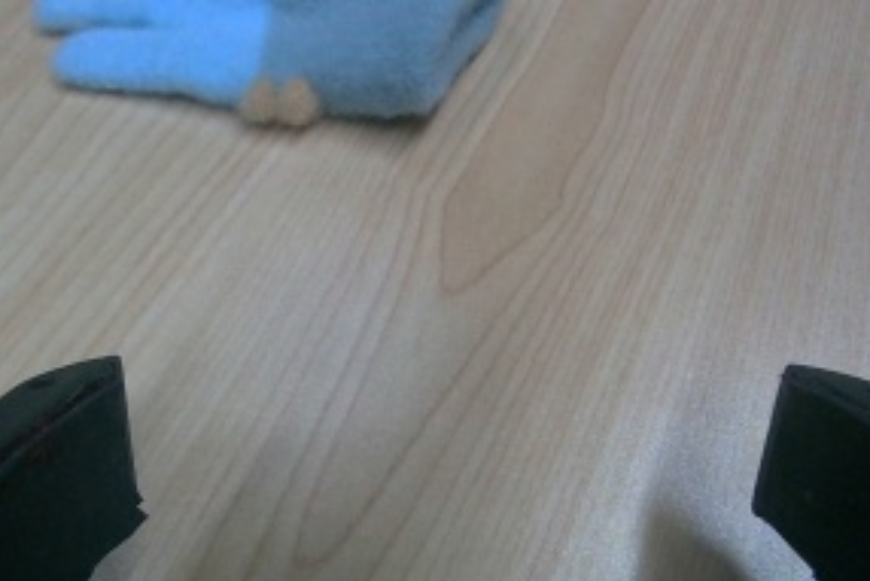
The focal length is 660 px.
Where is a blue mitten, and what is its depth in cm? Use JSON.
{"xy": [287, 59], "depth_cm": 15.3}
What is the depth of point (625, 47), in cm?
16.7
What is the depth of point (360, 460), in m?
0.113
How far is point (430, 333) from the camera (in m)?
0.125
